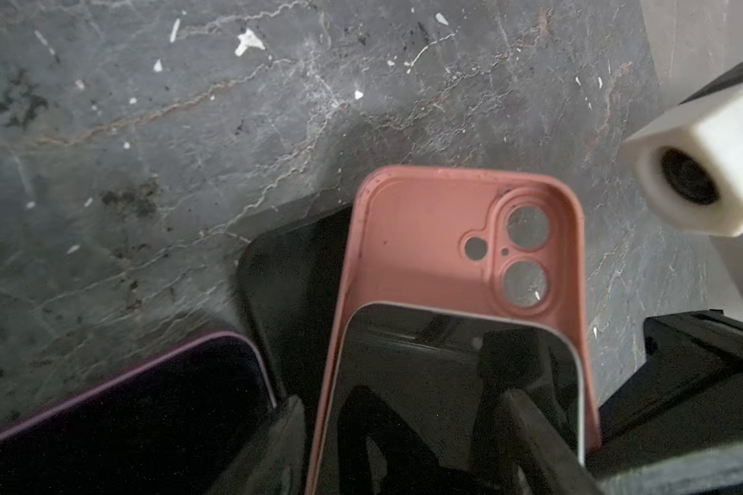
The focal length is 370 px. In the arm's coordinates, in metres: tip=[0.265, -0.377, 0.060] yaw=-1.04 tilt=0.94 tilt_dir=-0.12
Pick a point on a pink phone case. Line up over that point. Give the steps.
Pink phone case: pixel (424, 236)
Going straight down, the gripper lands at: (388, 414)
Offset right in the picture ≈ 0.014 m
Offset up in the picture ≈ 0.048 m
Picture right, in the arm's axes = (cos(yaw), sin(yaw)) = (cos(-1.04), sin(-1.04)) = (0.506, -0.862)
Picture up, in the arm's axes = (-sin(yaw), cos(yaw)) = (0.862, 0.506)
Move = offset right * picture right + offset up * picture up = 0.014 * (0.506, -0.862) + 0.048 * (0.862, 0.506) = (0.048, 0.012) m
Goal = tip + move = (0.265, -0.377) + (0.048, 0.012) = (0.313, -0.365) m
Distance to move = sqrt(0.048^2 + 0.012^2) = 0.049 m
Already lined up (within 0.02 m)? 0.049 >= 0.02, so no
